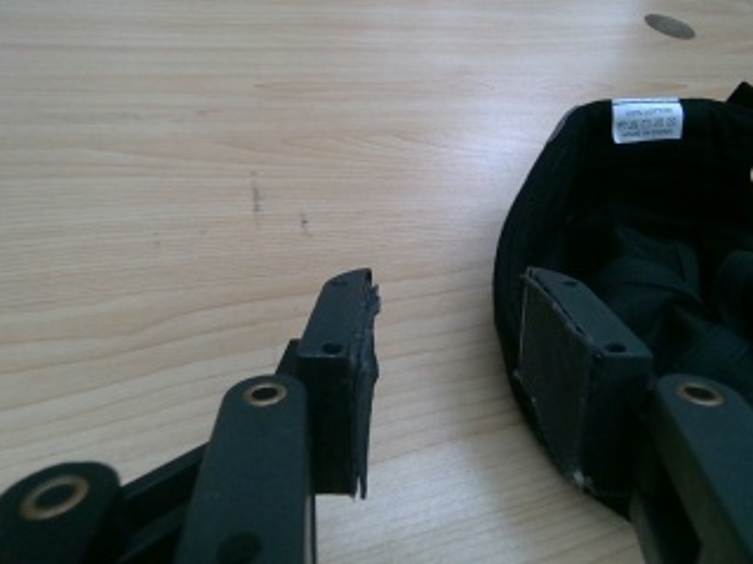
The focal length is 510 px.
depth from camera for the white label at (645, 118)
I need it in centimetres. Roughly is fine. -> I'd say 22 centimetres.
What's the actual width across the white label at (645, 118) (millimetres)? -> My estimate is 18 millimetres.
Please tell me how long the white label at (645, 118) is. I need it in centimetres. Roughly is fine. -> About 3 centimetres, I think.
